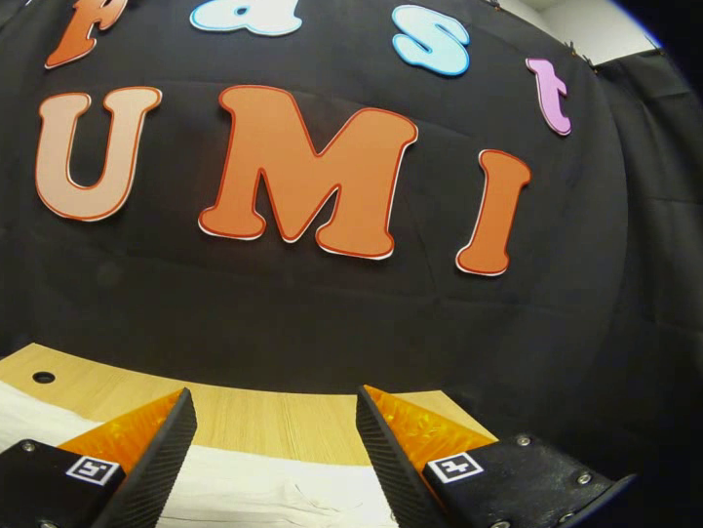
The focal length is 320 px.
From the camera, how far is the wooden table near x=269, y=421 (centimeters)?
about 52.7 cm
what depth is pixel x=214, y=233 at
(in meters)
about 0.495 m
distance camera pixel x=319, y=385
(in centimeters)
about 63.7 cm
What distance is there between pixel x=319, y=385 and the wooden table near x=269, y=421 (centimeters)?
about 14.7 cm
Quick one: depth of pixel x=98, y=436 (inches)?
about 2.8 in
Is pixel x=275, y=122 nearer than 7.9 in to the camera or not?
nope
